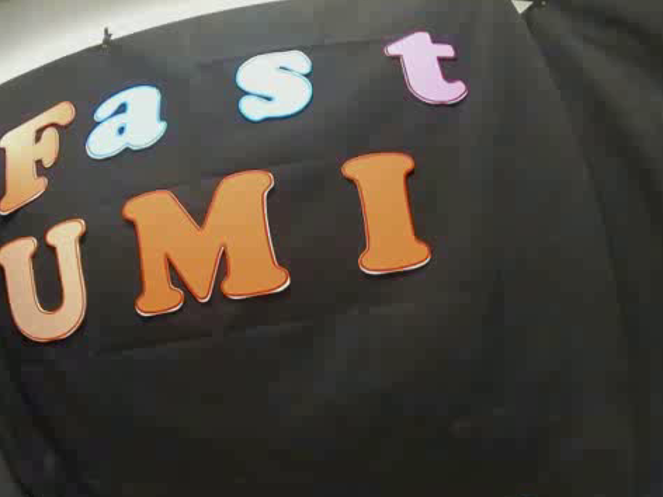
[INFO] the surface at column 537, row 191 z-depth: 112.6 centimetres.
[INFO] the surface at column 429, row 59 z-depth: 127.2 centimetres.
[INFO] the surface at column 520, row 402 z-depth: 98.3 centimetres.
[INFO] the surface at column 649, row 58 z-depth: 101.0 centimetres.
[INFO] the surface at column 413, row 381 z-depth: 101.7 centimetres.
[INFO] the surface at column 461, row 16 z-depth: 133.6 centimetres.
